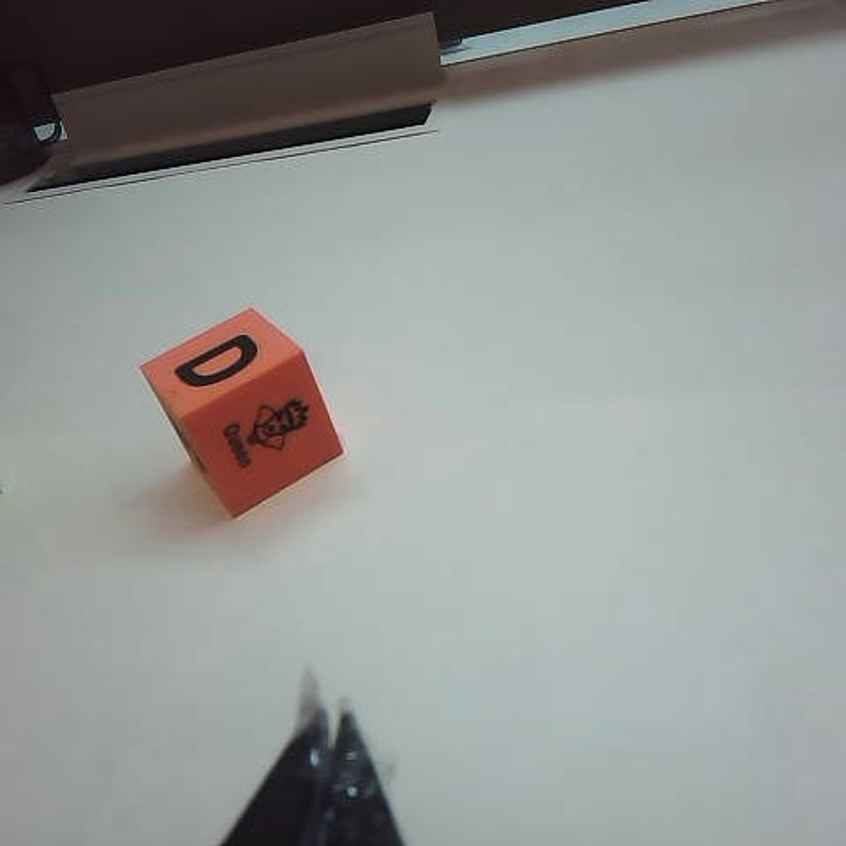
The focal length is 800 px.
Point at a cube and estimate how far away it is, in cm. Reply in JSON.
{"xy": [237, 388], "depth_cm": 28.5}
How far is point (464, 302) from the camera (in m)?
0.391
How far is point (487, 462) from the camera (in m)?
0.299
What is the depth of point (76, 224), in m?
0.622
